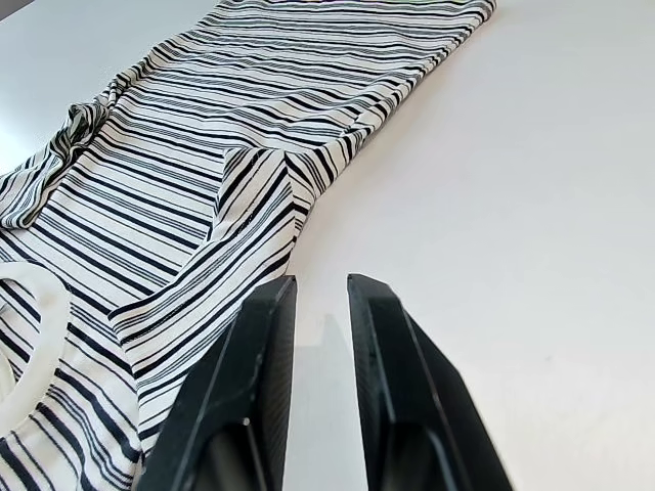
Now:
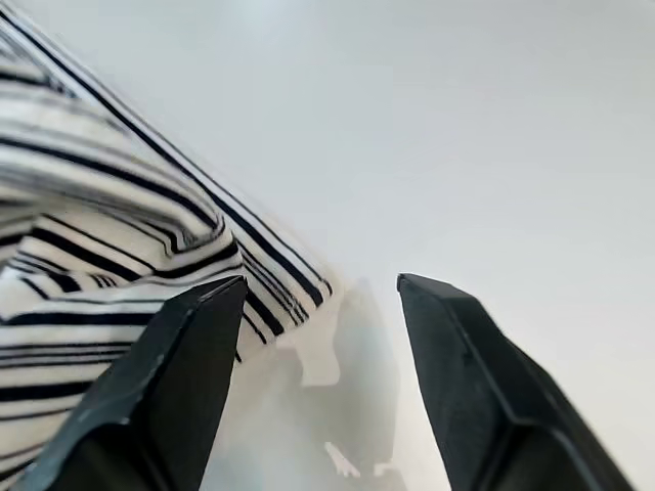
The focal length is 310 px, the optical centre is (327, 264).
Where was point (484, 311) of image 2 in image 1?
on the gripper
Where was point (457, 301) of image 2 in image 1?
on the gripper
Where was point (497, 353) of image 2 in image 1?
on the gripper
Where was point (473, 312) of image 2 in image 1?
on the gripper
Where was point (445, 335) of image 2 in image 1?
on the gripper
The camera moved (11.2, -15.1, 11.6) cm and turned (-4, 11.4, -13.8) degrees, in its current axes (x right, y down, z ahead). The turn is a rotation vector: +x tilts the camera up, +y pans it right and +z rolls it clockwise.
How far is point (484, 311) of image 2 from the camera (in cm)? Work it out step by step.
Match in image 1: it moves with the camera, so can't triangulate
Depth ≈ 6.8 cm
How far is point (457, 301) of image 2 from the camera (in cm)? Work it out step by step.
Match in image 1: it moves with the camera, so can't triangulate
Depth ≈ 7.0 cm
